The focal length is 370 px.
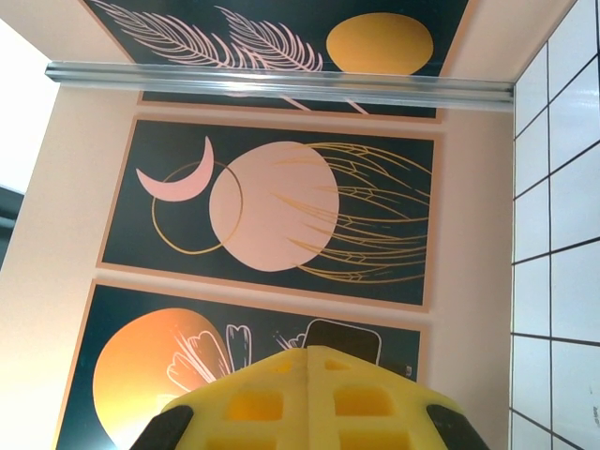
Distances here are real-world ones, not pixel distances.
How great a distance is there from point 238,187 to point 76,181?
35.0 centimetres

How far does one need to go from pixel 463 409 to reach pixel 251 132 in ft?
2.02

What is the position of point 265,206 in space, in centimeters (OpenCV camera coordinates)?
(-6.5, -4.2, 70.7)

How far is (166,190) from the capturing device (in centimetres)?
73.9

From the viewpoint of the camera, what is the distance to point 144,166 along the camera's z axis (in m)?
0.76

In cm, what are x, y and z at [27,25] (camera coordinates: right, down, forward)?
(-51.4, -38.4, 69.4)

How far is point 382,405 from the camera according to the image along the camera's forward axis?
0.231ft

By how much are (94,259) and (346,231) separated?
49.5cm

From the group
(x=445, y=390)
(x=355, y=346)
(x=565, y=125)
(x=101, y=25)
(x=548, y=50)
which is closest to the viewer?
(x=355, y=346)

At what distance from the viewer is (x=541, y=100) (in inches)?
19.96

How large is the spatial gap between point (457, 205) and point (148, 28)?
2.090 feet

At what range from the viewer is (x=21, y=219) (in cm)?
76.0

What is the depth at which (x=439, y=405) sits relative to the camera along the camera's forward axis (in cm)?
6.2

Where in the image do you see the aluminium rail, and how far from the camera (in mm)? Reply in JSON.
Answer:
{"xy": [281, 74], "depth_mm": 728}

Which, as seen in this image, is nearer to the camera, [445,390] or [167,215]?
[445,390]

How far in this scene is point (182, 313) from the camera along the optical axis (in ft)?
2.23

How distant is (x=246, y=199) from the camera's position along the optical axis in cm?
71.5

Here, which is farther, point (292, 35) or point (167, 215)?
point (167, 215)
